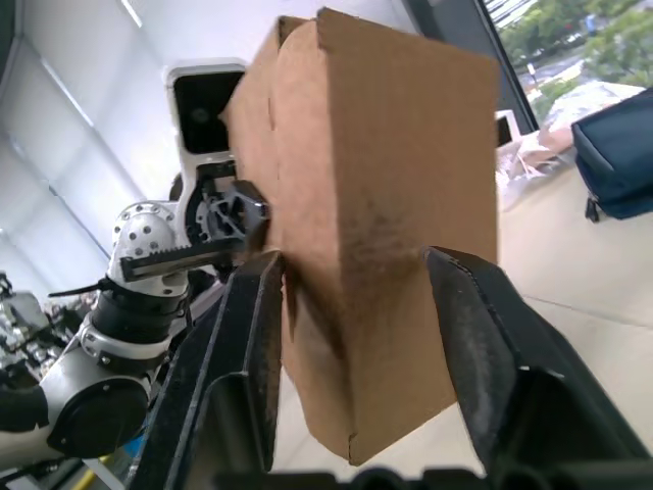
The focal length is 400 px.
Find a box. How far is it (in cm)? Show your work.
Location: (361, 123)
Edge pixels: (358, 464), (361, 20)
Size in the image = √((361 - 358)² + (464 - 20)²) = 444 px
Real size ≈ 10.5 cm
Distance = focal length × real size / size in the image = 400 × 10.5 / 444 = 9.5 cm
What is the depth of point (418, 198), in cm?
10.2
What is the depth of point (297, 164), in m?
0.10
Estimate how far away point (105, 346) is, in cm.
27.0
